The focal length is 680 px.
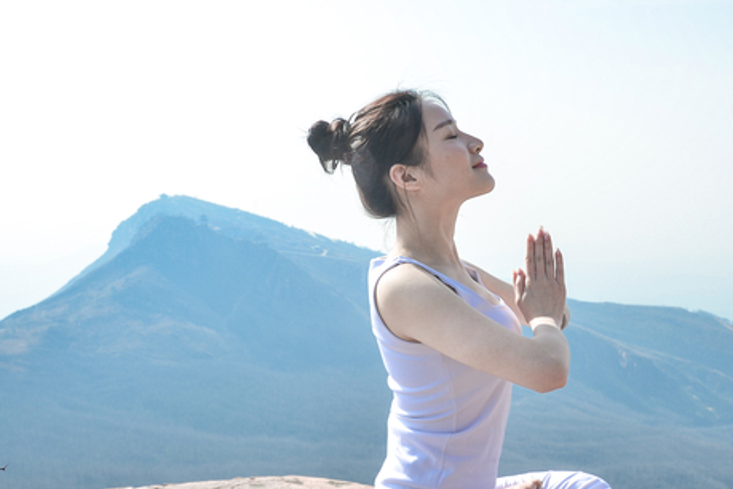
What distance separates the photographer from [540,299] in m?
3.09

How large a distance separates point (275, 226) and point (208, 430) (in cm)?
2906

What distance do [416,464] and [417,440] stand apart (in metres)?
0.11

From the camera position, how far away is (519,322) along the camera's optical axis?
3572 millimetres

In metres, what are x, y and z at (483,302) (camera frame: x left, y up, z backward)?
(-0.57, -0.29, -3.23)

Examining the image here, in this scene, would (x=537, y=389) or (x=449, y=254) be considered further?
(x=449, y=254)

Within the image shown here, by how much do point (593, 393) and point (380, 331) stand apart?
6647cm

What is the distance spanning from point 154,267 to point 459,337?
63.3 meters

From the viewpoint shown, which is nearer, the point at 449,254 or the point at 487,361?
the point at 487,361

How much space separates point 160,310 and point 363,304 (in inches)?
663

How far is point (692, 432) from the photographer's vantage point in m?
63.6

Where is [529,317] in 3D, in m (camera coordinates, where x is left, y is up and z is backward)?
(-0.76, -0.34, -3.10)

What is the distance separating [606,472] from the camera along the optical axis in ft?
136

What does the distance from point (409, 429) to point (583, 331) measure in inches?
2800

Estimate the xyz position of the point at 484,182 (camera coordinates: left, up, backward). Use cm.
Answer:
(-59, 29, -333)

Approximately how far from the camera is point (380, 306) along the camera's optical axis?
3083 millimetres

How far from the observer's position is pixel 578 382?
218ft

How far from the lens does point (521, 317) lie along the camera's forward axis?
3431 millimetres

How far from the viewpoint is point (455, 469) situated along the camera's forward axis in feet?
9.93

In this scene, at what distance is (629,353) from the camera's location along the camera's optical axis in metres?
72.2
